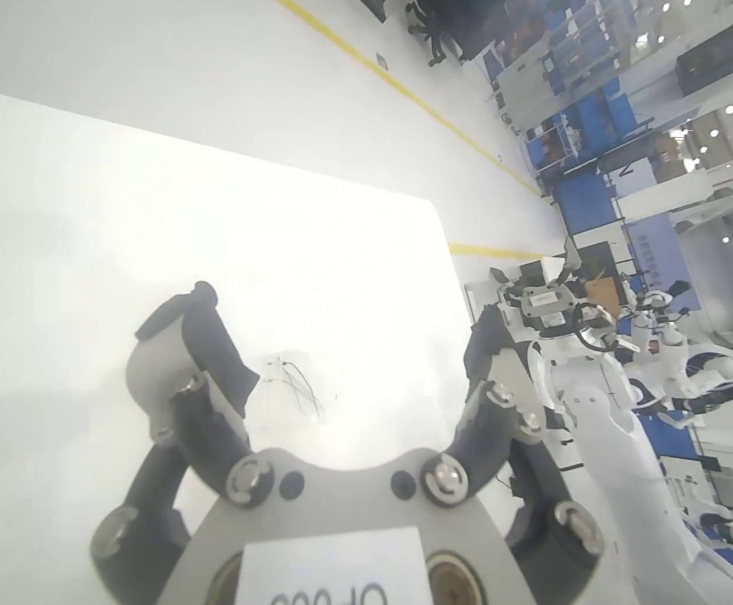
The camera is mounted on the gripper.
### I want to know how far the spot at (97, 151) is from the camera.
26.2 cm

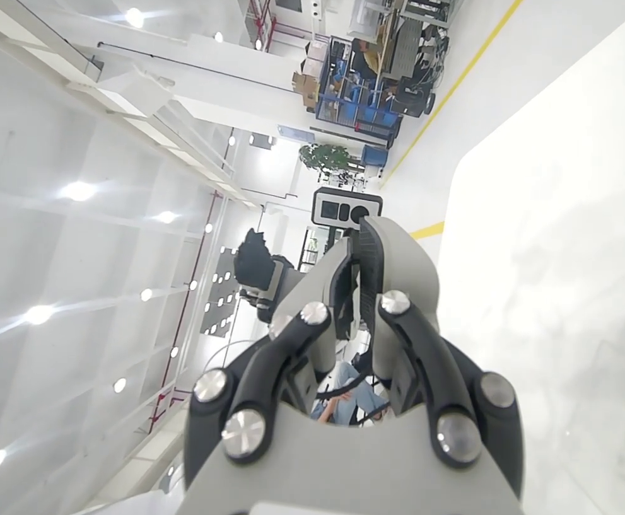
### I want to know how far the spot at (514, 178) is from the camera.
33.7 cm

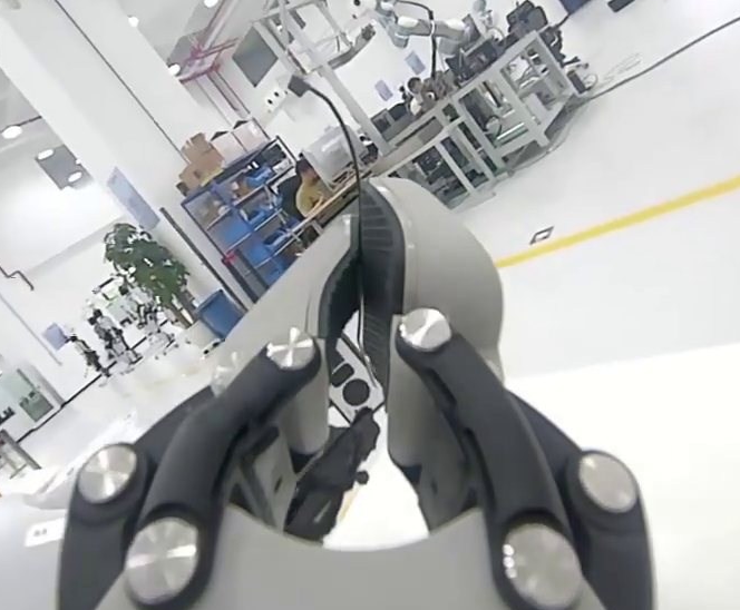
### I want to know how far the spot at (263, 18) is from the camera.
390.7 cm

